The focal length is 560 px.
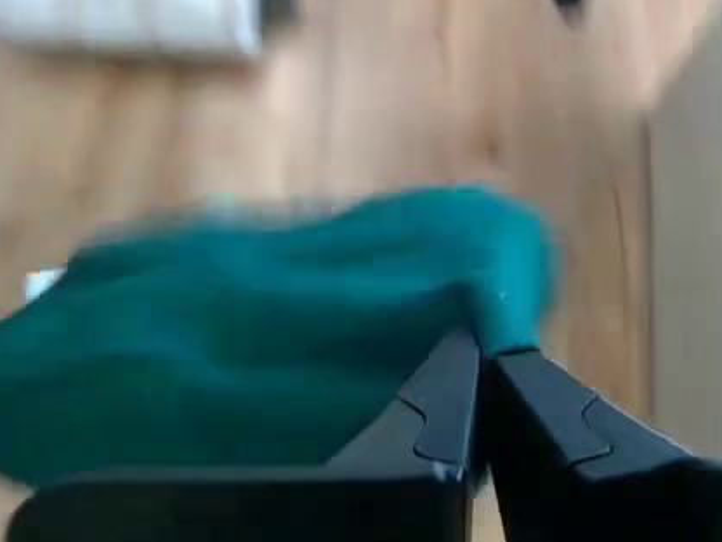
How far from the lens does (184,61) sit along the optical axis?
432mm

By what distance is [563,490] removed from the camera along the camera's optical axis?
0.195 ft

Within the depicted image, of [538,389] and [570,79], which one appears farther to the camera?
[570,79]

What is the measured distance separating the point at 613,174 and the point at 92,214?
37.1 centimetres

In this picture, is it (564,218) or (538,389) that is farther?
(564,218)

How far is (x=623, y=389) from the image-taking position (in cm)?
36.0

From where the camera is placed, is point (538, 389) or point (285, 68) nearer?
point (538, 389)

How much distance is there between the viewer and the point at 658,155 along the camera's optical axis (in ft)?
1.256

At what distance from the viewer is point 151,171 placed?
40.6cm

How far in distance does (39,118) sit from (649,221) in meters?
0.442

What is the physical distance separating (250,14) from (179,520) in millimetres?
439

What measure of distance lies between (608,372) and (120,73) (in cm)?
40.7

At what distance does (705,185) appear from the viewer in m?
0.304

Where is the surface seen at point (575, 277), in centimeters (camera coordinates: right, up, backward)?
(15.2, -0.4, -38.2)

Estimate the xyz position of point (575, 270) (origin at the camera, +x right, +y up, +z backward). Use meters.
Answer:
(0.153, 0.001, -0.384)

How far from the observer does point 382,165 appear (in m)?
0.407

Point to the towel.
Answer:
(257, 325)

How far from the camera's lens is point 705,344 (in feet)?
0.945
